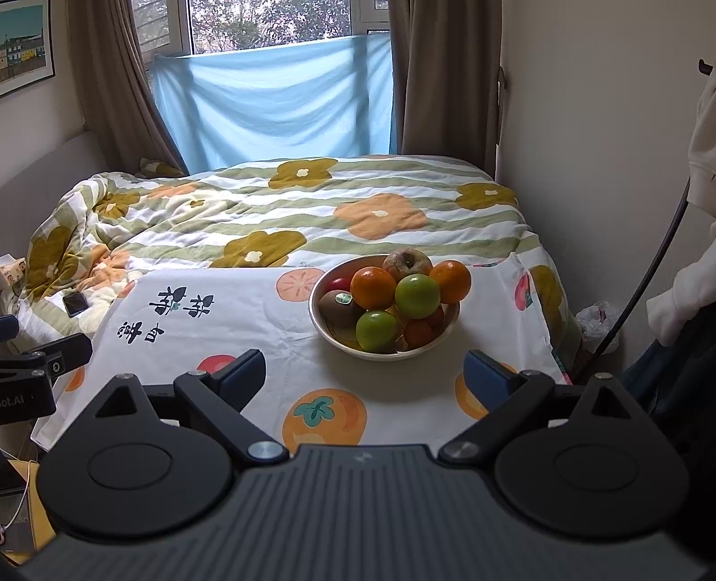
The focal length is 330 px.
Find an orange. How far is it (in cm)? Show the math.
Position in the image: (451, 275)
Endpoints: (443, 261), (461, 300)
Apparent size = √((461 − 443)² + (300 − 261)²) = 43 px
True size ≈ 5.5 cm
Depth = focal length × true size ÷ apparent size = 330 × 5.5 ÷ 43 = 42.2 cm
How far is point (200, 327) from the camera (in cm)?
45.3
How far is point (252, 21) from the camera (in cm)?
125.3
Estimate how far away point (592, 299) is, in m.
0.861
